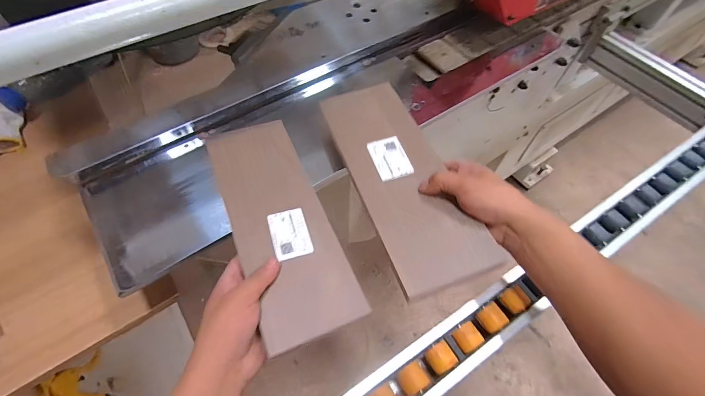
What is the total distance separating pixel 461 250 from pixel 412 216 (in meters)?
0.060

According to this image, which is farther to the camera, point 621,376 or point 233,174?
point 233,174

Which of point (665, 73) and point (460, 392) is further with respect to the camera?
point (460, 392)

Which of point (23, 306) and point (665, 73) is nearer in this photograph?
point (23, 306)

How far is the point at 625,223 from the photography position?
44.5 cm

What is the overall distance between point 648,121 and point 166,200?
6.153 feet

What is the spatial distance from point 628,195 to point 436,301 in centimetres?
89.8

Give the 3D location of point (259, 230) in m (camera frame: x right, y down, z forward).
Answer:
(-0.106, 0.037, 0.389)

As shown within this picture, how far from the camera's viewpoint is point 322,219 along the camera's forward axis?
40.1 centimetres

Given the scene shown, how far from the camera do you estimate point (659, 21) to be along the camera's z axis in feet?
3.774

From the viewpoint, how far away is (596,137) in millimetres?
1687

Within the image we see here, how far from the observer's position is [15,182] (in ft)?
1.905

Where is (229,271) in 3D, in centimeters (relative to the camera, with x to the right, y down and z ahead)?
(-13.1, 7.9, 36.5)

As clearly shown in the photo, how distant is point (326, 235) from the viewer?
389 millimetres

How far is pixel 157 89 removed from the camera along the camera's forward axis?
195.1cm

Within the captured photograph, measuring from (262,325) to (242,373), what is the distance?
43 mm

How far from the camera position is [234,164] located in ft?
1.432

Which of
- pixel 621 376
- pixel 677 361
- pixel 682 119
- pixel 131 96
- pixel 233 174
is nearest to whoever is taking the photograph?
pixel 677 361

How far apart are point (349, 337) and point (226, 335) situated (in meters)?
0.998

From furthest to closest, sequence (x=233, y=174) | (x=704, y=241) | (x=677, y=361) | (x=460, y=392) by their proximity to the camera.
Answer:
1. (x=704, y=241)
2. (x=460, y=392)
3. (x=233, y=174)
4. (x=677, y=361)

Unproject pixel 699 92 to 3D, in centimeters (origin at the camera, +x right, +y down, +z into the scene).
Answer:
(74.8, -22.7, 73.7)

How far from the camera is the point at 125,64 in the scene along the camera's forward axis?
182.5 centimetres

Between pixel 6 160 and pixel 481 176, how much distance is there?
76.0 cm
